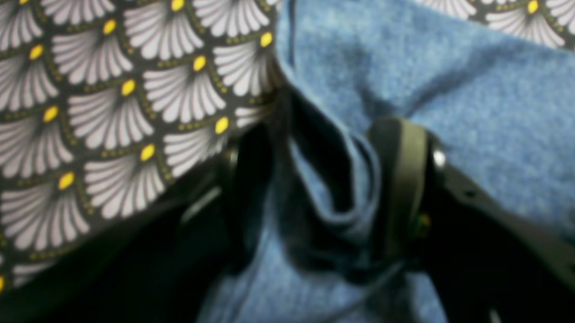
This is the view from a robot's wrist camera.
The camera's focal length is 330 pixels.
distance from pixel x=248, y=216 to pixel x=568, y=61? Answer in millimeters. Leave out the unit.
=> 131
distance from pixel x=7, y=54 to pixel x=188, y=209? Answer in millimeters. Leave out the unit.
=> 111
distance from pixel x=3, y=97 to pixel x=85, y=109? Answer in millimeters. Leave out the unit.
=> 30
whats closer to the camera pixel x=100, y=58 or pixel x=248, y=216
=> pixel x=248, y=216
pixel x=7, y=54 vs pixel x=568, y=61, which is further away
=> pixel x=7, y=54
Out of pixel x=3, y=97 and pixel x=188, y=209, which one is the farther away?
=> pixel x=3, y=97
What is the depth value of pixel x=85, y=109? Answer in millimeters. Leave out the unit.
=> 127
